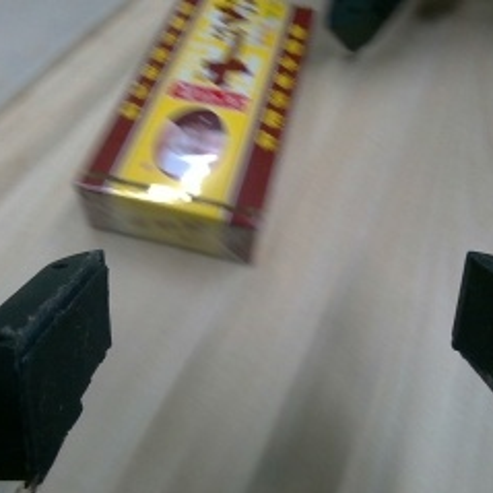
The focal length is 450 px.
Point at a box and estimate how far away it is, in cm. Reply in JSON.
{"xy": [174, 180], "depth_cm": 13.9}
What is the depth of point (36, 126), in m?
0.180
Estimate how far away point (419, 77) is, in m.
0.211
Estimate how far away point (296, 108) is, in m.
0.195
